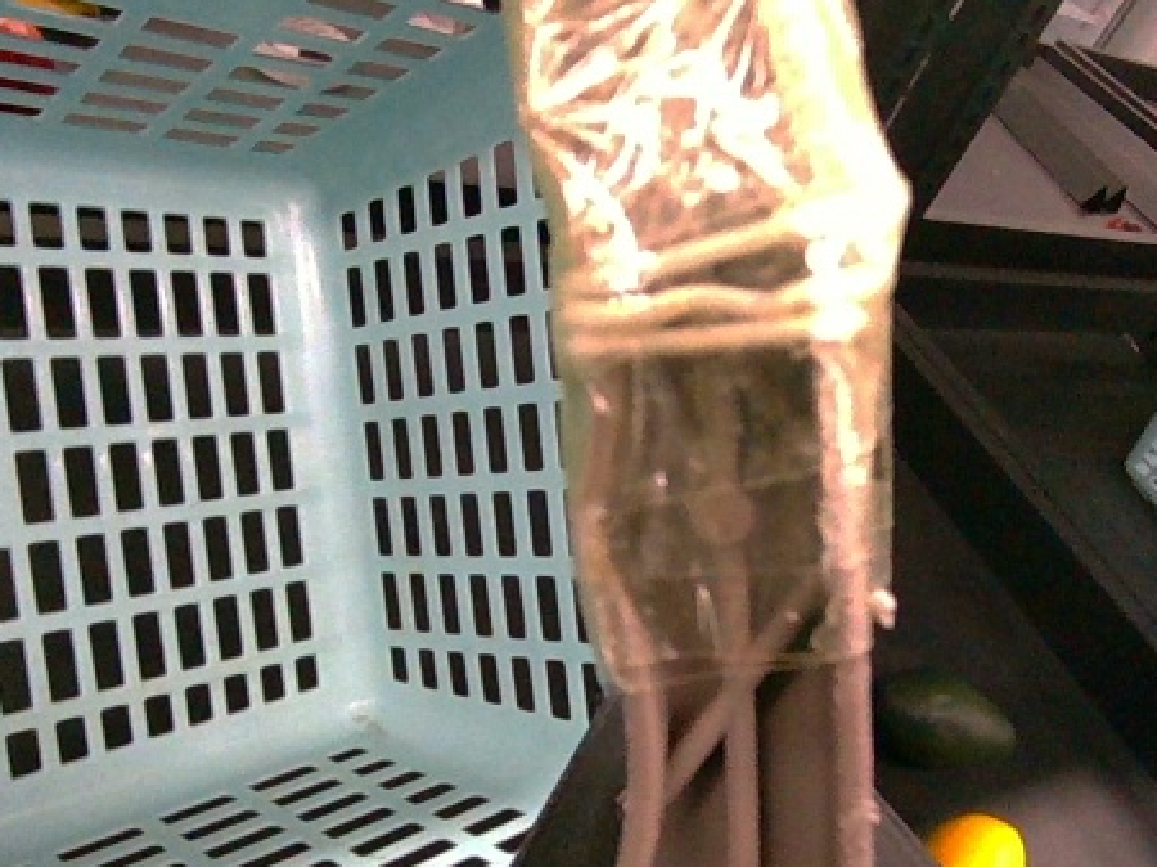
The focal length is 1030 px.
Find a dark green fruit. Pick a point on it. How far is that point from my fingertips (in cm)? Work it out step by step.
Where the fingertips would meet: pixel (688, 729), depth ≈ 10.2 cm
Dark green fruit: pixel (947, 716), depth ≈ 67.7 cm
Ahead = object depth - fingertip depth = 67.7 - 10.2 = 57.5 cm
Right of the fingertips ≈ 22.2 cm
Down from the fingertips ≈ 11.3 cm
Straight-line distance = sqrt(ahead^2 + right^2 + down^2) = sqrt(57.5^2 + 22.2^2 + 11.3^2) = 62.7 cm
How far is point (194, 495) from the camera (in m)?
0.33
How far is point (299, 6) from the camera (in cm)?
24.8
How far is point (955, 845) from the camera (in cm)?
60.7
